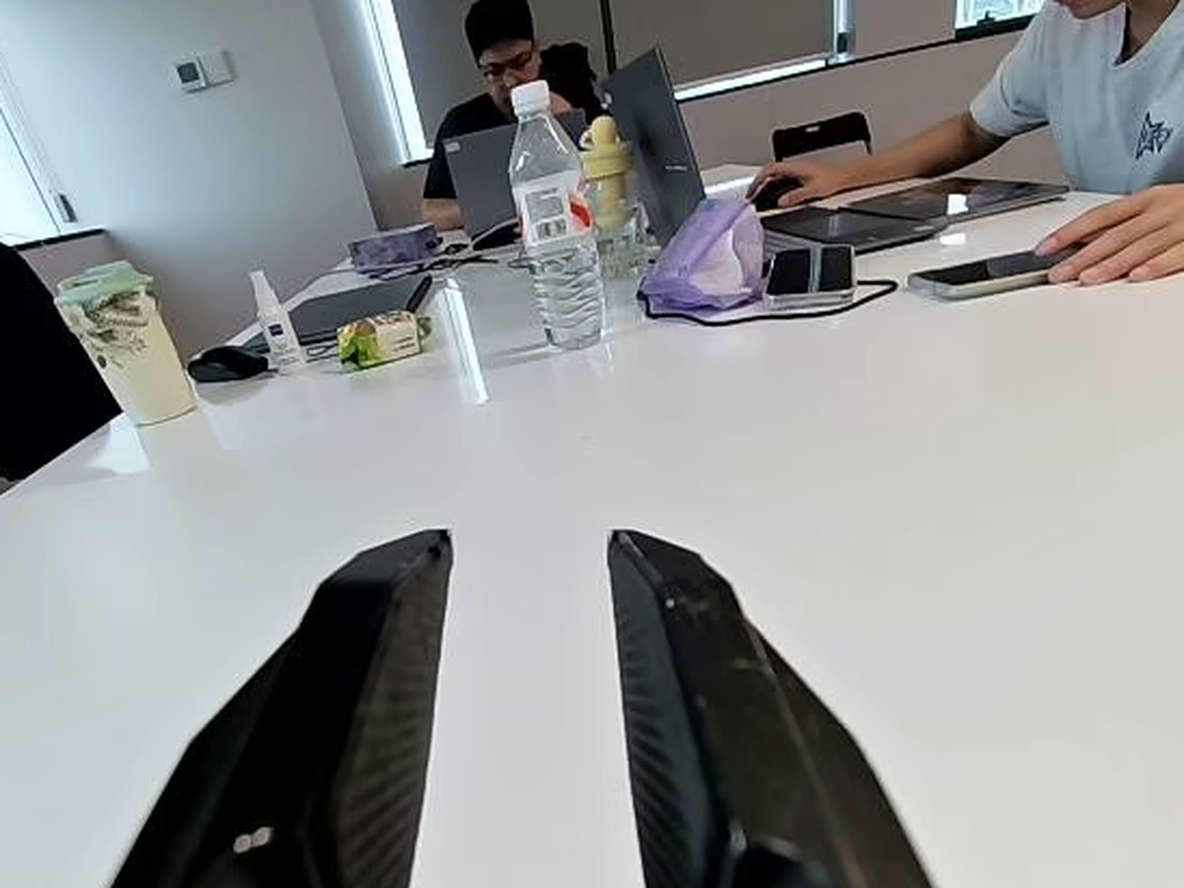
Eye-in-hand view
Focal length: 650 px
How long is the cup @ x=109, y=305 from one end to the other?
Approximately 152 mm
Say the depth of the cup @ x=109, y=305.
Approximately 591 mm
How much distance separates the camera from the purple bag @ x=709, y=262?
Approximately 616 mm
